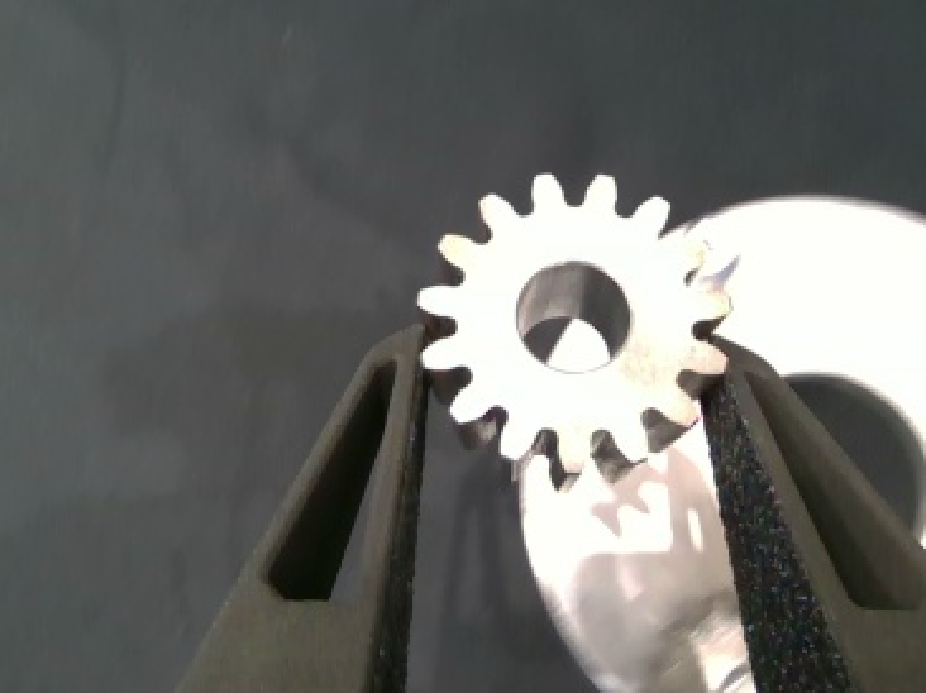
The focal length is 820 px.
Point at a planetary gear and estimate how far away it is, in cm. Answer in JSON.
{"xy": [578, 266], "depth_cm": 11.0}
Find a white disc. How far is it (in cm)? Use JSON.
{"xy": [881, 304], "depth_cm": 19.5}
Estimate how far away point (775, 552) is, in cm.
8.9
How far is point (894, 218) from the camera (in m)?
0.200
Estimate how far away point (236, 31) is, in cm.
23.3
